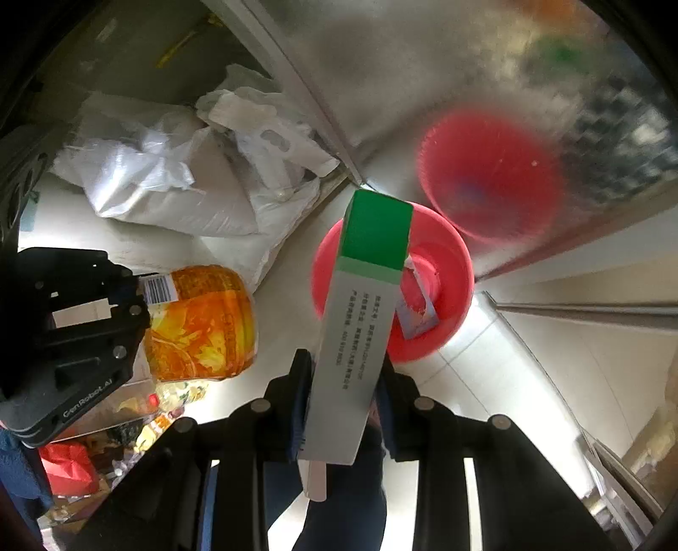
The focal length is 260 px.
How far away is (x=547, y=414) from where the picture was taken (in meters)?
0.396

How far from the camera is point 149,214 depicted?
10.57 inches

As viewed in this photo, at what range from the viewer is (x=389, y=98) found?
154 millimetres

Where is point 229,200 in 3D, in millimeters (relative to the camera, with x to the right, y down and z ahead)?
(-181, -145, 378)

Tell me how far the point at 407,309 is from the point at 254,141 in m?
0.349

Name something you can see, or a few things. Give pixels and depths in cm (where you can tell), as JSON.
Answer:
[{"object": "orange-yellow wrapper", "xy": [203, 322]}, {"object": "red bin", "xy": [460, 271], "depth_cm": 30.1}, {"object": "green-and-white medicine box", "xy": [360, 314], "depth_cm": 9.1}]

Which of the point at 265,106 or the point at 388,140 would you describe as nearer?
the point at 388,140

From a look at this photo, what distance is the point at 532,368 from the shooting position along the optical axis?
41.7 centimetres

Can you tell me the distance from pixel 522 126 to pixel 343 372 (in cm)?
14.1

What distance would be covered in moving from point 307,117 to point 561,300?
1.209 ft

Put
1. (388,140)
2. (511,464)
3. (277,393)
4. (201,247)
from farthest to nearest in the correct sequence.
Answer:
(201,247), (388,140), (277,393), (511,464)

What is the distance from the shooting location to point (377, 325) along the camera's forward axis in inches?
3.61

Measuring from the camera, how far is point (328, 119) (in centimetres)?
26.7

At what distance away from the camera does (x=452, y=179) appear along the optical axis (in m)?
0.200

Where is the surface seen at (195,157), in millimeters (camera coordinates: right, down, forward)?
(-199, -180, 280)

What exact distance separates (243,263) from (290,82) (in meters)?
0.322

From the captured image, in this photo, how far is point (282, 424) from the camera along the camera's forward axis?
0.071 metres

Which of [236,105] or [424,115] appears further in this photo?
[236,105]
